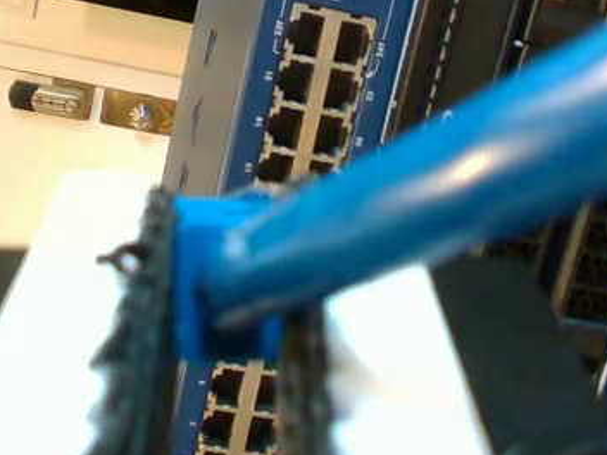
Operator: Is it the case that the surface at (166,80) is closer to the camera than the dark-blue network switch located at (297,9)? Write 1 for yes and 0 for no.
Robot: 0
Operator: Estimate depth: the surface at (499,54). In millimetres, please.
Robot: about 305 mm
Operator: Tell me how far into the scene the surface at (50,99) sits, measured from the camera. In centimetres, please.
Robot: about 274.3 cm
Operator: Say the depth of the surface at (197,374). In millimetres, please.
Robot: about 325 mm
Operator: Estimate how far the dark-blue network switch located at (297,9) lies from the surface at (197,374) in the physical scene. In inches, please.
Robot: about 4.5 in
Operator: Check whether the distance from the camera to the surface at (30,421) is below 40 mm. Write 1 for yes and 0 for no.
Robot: 0
